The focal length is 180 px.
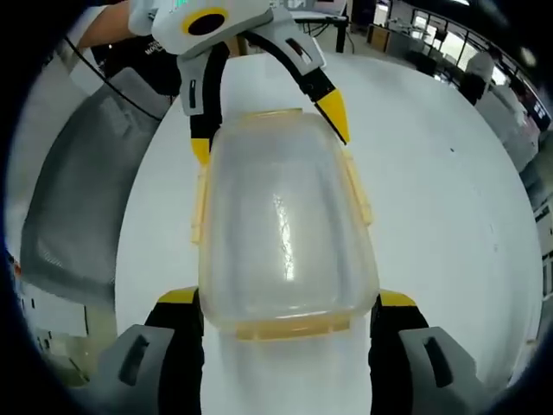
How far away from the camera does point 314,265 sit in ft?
0.300

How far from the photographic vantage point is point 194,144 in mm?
151

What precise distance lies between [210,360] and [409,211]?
27.8cm

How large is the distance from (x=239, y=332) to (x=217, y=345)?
0.311 feet

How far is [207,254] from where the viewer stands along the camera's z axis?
3.85 inches

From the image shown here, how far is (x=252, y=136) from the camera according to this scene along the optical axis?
138 millimetres

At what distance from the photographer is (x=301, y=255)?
95mm

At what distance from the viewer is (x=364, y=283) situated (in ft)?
0.287

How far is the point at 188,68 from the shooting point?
0.104 meters

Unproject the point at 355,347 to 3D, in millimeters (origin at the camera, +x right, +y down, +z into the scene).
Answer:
(68, 131, 128)

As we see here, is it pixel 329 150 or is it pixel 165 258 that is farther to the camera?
pixel 165 258

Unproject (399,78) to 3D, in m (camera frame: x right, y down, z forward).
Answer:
(0.361, -0.412, 0.371)

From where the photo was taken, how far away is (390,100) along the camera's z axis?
295 millimetres

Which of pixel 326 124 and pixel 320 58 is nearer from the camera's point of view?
pixel 320 58

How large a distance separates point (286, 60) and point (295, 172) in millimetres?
90

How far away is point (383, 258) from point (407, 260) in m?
0.033

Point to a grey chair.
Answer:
(86, 181)

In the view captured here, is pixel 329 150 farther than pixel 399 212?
No
